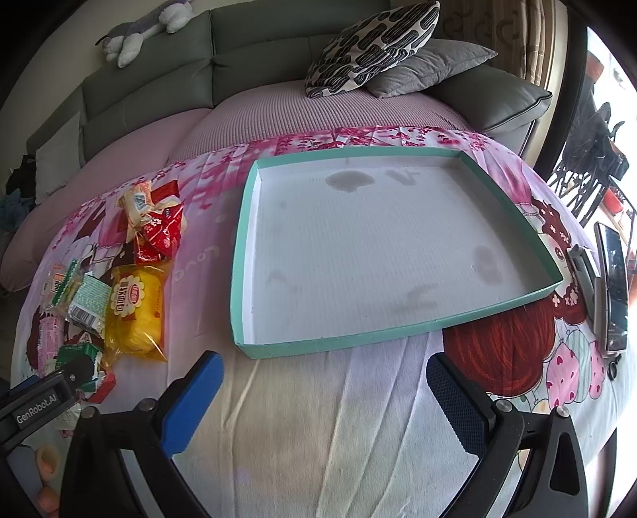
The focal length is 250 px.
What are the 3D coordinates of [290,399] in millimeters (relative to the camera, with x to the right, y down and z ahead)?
(-23, 82, 154)

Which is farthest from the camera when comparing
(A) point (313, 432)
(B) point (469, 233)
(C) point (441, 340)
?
(B) point (469, 233)

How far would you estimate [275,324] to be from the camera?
0.604 feet

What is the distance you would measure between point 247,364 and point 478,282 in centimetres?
20.8

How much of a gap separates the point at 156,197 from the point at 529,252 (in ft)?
1.628

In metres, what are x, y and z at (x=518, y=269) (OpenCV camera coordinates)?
(0.202, -0.012, 0.195)

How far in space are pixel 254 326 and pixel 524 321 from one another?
0.239m

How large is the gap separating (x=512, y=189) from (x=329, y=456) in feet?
1.353

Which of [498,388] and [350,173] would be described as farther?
[350,173]

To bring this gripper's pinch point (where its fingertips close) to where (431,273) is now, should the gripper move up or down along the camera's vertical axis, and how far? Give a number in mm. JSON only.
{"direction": "up", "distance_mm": 43}

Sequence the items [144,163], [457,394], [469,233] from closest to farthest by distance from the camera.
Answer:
[457,394], [469,233], [144,163]

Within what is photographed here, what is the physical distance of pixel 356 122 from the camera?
399 millimetres

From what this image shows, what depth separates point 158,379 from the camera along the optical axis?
0.162 meters

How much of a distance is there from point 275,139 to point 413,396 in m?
0.422

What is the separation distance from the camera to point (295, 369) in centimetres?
16.6

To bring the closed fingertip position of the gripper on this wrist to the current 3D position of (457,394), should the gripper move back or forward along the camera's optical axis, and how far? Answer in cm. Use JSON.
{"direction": "back", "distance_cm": 5.4}

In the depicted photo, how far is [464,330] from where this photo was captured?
17.1cm

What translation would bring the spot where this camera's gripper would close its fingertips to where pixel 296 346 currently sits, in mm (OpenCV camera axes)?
(-18, 4, 21)

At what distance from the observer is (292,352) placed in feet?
0.523

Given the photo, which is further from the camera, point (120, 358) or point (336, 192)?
point (336, 192)

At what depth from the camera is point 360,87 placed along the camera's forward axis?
48.2 centimetres

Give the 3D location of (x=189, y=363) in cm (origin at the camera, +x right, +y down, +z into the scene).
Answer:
(-10.8, 6.7, 17.0)

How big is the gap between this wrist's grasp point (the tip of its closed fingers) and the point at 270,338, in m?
0.064

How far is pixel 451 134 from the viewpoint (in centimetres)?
36.0

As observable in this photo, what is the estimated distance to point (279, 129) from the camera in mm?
402

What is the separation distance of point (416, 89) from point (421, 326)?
24.80 inches

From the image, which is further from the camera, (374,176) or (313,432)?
(374,176)
